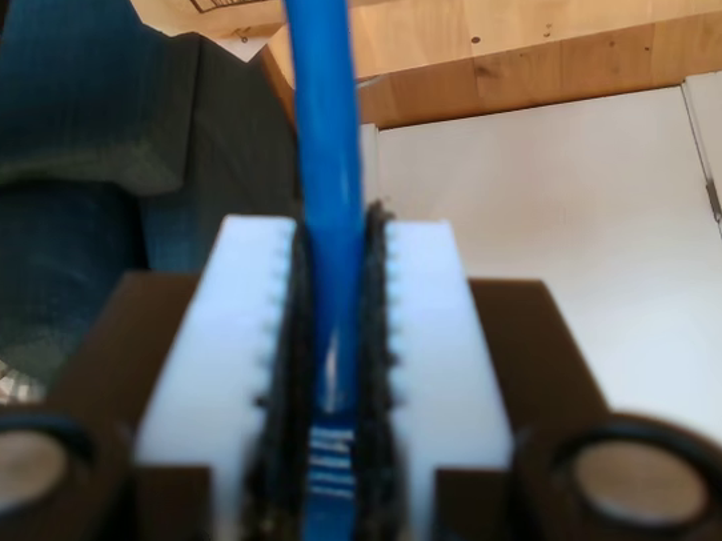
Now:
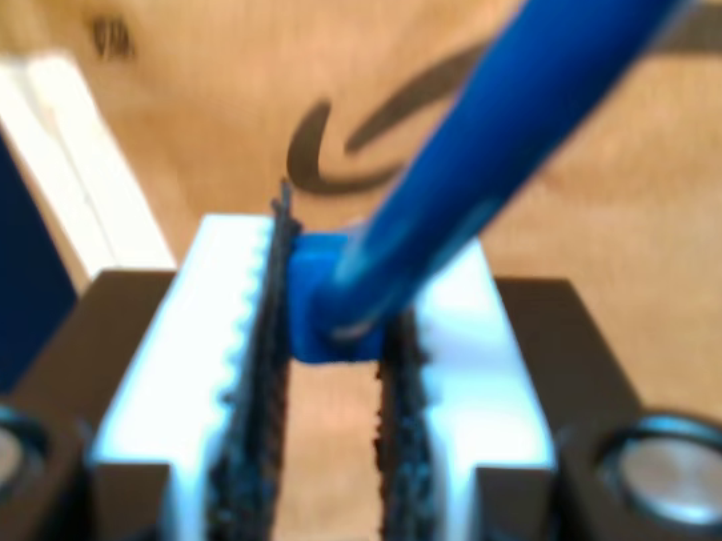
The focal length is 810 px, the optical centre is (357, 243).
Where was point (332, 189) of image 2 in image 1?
out of view
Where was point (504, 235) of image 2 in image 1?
out of view
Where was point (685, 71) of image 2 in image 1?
out of view
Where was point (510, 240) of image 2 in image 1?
out of view
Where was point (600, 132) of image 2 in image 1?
out of view
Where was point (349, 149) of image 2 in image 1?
out of view
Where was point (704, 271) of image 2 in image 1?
out of view
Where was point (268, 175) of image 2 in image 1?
out of view
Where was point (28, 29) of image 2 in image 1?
out of view
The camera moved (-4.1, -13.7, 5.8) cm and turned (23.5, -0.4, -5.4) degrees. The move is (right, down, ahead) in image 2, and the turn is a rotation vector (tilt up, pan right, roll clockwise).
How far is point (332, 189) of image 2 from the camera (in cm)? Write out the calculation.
Match in image 1: out of view, so can't triangulate
Estimated depth ≈ 39.1 cm
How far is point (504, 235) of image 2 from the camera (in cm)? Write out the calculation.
Match in image 1: out of view, so can't triangulate
Estimated depth ≈ 39.9 cm
